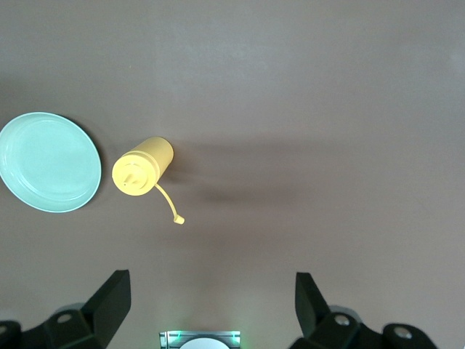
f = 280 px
Input: How far in front of the end effector tip, along its axis, is the yellow bottle at (142, 166)?
Output: approximately 23.6 centimeters
Input: I'm trying to aim at the yellow bottle at (142, 166) — tell me the sideways and up/down shift.
Output: 11.6 centimeters to the left / 4.5 centimeters up
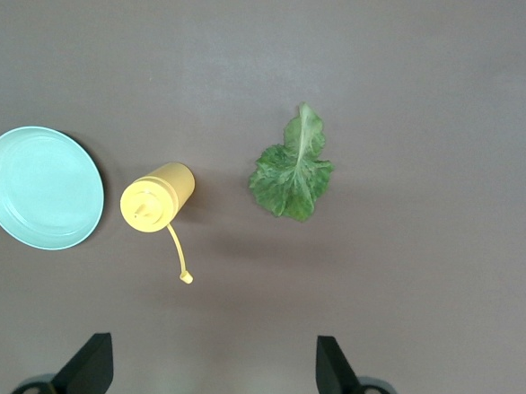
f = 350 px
Input: How far in front of the end effector tip, along its axis, is the yellow squeeze bottle at (157, 197)?
Output: approximately 23.6 centimeters
Input: I'm trying to aim at the green lettuce leaf at (293, 170) — tell me the sideways and up/down shift.
Output: 9.3 centimeters to the right / 8.8 centimeters up
